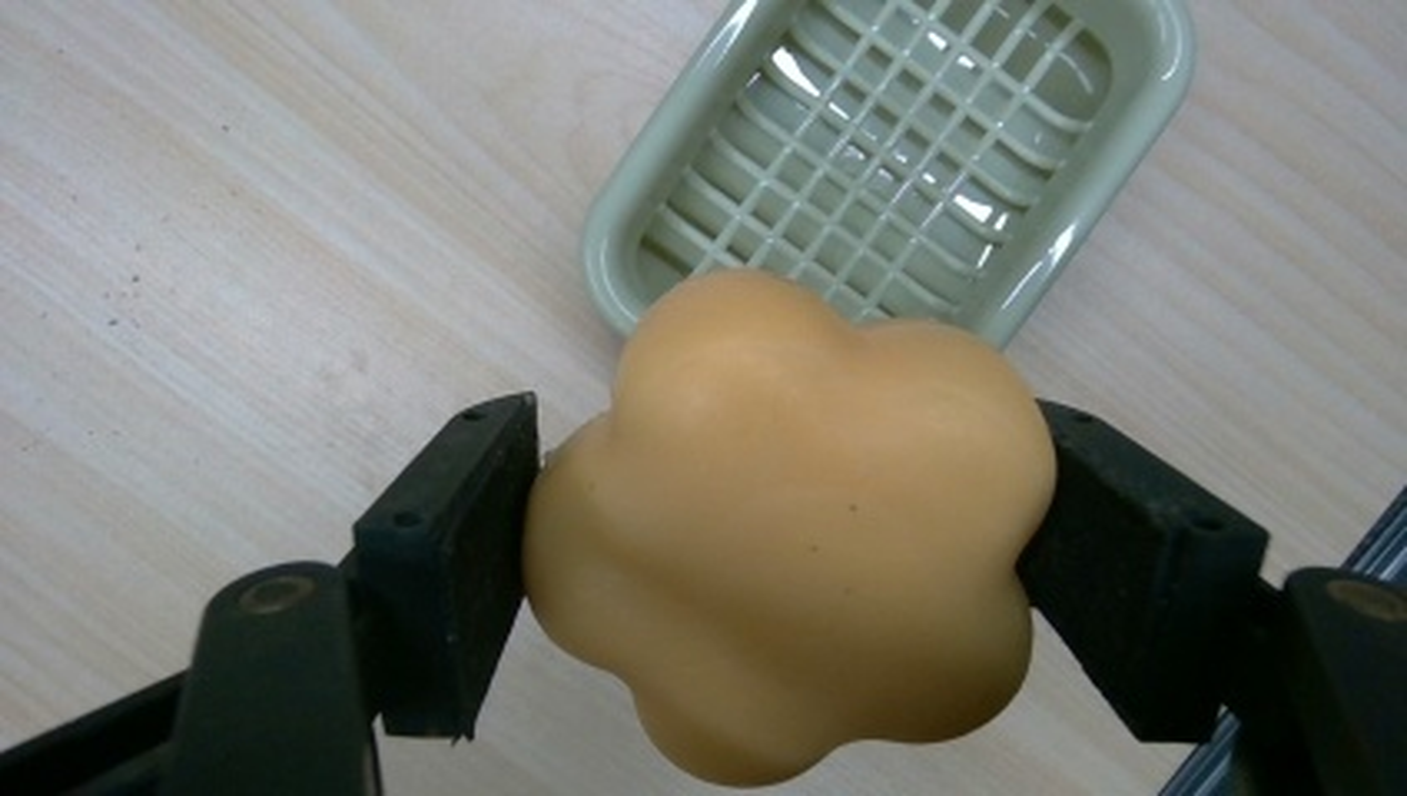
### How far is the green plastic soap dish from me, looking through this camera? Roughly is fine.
7 inches.

